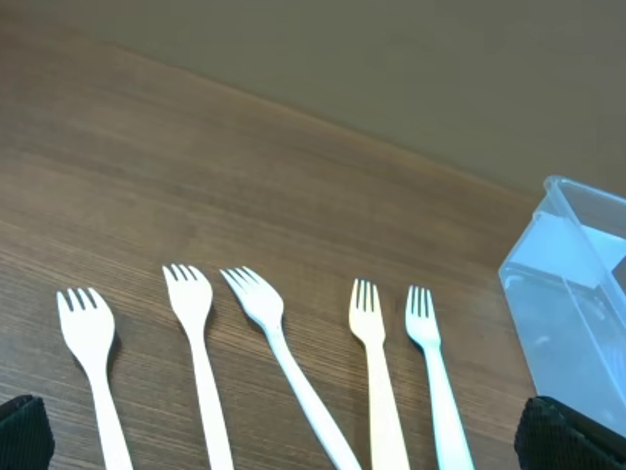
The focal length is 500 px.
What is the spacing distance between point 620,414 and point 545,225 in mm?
169

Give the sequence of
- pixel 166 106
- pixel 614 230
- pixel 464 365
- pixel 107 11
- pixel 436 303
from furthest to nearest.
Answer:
1. pixel 107 11
2. pixel 166 106
3. pixel 614 230
4. pixel 436 303
5. pixel 464 365

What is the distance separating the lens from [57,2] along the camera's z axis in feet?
1.841

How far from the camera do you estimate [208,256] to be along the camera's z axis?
1.178ft

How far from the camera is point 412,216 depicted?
1.641ft

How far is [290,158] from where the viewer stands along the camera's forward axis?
1.683 feet

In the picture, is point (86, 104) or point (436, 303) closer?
point (436, 303)

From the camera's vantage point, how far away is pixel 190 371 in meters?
0.279

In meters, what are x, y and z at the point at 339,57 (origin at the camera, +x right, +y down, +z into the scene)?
(0.029, -0.200, 0.567)

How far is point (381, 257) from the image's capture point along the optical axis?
0.428 m

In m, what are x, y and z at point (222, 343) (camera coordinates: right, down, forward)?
(-0.056, 0.067, 0.302)

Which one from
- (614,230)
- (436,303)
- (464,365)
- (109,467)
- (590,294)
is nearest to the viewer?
(109,467)

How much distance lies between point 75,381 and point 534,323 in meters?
0.328

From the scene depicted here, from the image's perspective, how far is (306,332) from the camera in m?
0.332

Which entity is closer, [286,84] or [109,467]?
[109,467]

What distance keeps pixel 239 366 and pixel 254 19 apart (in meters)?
0.410

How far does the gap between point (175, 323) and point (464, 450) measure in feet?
0.615

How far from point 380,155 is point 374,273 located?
22.2 cm

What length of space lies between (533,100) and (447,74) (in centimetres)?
10.2

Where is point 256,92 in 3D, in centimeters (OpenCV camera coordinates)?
(-6.9, -17.2, 60.2)

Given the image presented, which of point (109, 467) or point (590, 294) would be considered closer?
point (109, 467)

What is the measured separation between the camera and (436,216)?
0.517 meters

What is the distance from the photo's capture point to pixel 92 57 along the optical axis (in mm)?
550
